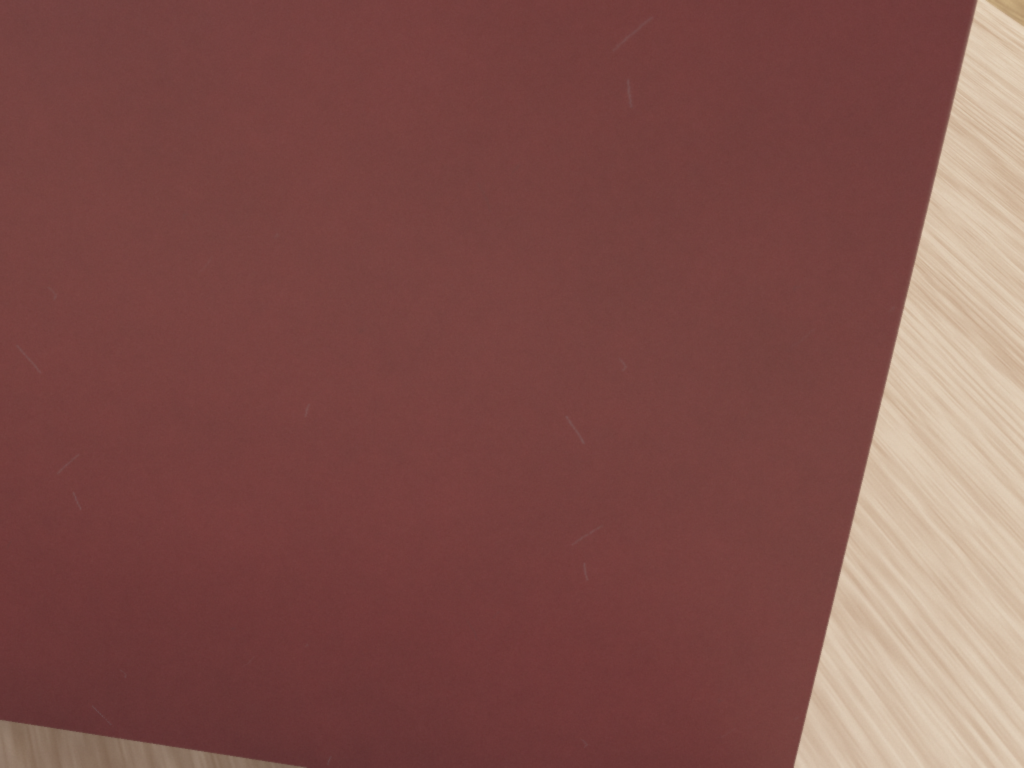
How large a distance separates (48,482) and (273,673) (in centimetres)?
4.3

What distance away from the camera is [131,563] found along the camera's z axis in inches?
8.33

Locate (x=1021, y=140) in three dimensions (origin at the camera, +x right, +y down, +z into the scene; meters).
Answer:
(0.132, -0.063, 0.396)

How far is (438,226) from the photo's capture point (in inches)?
6.66

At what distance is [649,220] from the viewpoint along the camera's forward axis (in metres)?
0.16

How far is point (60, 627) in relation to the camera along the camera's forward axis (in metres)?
0.22

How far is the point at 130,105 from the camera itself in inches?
6.53

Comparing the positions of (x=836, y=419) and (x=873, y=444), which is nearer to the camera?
(x=836, y=419)

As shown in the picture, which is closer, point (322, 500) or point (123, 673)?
point (322, 500)

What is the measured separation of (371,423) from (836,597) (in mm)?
112

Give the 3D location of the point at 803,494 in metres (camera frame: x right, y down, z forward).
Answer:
(0.035, 0.013, 0.185)

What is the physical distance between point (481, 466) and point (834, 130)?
0.06 meters

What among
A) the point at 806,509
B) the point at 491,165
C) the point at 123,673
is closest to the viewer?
the point at 491,165

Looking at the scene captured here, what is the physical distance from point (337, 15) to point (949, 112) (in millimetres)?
62

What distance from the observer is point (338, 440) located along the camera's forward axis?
0.19 m

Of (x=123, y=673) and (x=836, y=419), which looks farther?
(x=123, y=673)

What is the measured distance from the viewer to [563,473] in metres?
0.19

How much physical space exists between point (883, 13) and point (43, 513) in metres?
0.13

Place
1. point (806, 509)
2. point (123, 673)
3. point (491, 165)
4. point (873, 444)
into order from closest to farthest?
1. point (491, 165)
2. point (806, 509)
3. point (123, 673)
4. point (873, 444)

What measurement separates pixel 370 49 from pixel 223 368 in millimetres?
49

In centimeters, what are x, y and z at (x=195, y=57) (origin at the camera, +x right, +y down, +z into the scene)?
(-3.3, -3.4, 16.1)

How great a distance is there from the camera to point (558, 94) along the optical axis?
0.16 metres

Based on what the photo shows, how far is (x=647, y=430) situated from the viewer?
182mm
